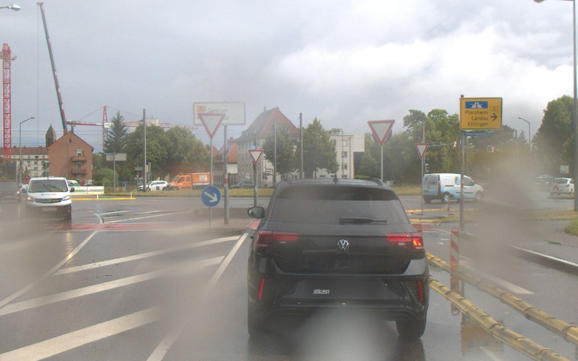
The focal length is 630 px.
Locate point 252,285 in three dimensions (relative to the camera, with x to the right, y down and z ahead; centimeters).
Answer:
(-33, 90, 565)

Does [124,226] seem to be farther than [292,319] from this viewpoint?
Yes

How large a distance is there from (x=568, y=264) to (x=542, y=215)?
15.9 meters

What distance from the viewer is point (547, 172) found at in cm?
2164

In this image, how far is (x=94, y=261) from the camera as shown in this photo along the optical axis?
12.7m

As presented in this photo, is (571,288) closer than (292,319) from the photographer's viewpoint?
No

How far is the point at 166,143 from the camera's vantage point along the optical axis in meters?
17.9

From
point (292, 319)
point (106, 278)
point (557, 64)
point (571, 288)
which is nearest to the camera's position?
point (292, 319)

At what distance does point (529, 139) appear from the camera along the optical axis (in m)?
21.8

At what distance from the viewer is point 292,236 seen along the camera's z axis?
570 centimetres

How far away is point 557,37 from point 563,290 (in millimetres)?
14462

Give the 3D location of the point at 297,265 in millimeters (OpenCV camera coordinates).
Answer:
(80, 731, 5686)

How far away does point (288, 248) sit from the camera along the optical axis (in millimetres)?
5745

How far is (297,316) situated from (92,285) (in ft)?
17.4

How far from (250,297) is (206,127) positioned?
12.9 m

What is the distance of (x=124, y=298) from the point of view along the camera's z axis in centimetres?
840

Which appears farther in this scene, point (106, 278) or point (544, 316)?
point (106, 278)

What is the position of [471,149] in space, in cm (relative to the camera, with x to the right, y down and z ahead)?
(319, -52, 1091)

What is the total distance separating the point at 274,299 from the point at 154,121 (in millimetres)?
17031

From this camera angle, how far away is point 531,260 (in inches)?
499

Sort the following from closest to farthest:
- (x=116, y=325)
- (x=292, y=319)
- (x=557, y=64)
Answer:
(x=292, y=319) → (x=116, y=325) → (x=557, y=64)

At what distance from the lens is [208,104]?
72.9 ft

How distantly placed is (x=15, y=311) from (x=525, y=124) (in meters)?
18.6
